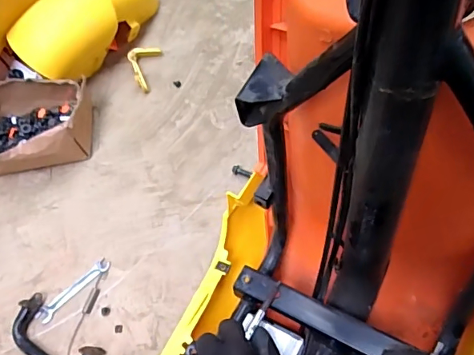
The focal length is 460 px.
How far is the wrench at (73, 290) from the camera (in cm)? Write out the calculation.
Edge pixels: (40, 318), (107, 260)
Actual size across the line of sight ~ 14.1 cm
Size in the image = sqrt((107 - 40)**2 + (318 - 260)**2) = 89 px
Depth = focal length * actual size / size in the image = 460 * 14.1 / 89 = 72.9 cm
